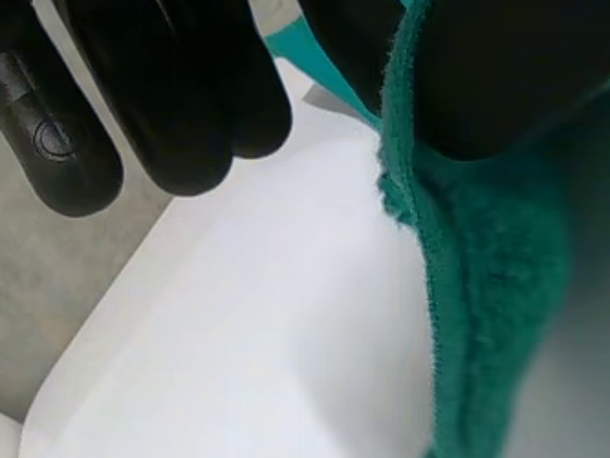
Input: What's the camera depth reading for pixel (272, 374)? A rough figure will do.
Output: About 29 centimetres.
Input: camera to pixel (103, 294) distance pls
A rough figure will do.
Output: 64 centimetres or so.
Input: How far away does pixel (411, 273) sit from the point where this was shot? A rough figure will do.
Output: The camera is 25 centimetres from pixel (411, 273).
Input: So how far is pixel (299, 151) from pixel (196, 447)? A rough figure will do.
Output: About 18 centimetres apart.
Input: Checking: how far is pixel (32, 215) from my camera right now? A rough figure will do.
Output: The camera is 60 centimetres from pixel (32, 215).
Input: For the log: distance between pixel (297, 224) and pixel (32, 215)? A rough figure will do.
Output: About 34 centimetres.
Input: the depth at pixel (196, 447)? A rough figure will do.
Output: Maybe 30 centimetres.
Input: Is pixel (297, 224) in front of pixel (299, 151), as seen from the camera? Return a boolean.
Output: true
